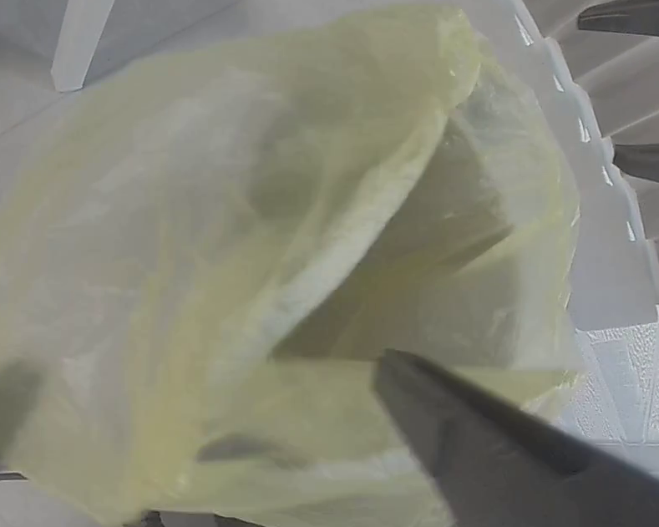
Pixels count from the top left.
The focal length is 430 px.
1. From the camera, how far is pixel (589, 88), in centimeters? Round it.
That's 120 centimeters.
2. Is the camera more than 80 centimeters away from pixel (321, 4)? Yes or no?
no
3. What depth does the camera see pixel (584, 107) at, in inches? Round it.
The depth is 49 inches.
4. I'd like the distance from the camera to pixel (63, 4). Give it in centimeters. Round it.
The depth is 33 centimeters.
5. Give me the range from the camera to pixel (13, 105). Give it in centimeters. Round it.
Looks like 29 centimeters.
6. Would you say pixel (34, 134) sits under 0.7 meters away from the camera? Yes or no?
yes
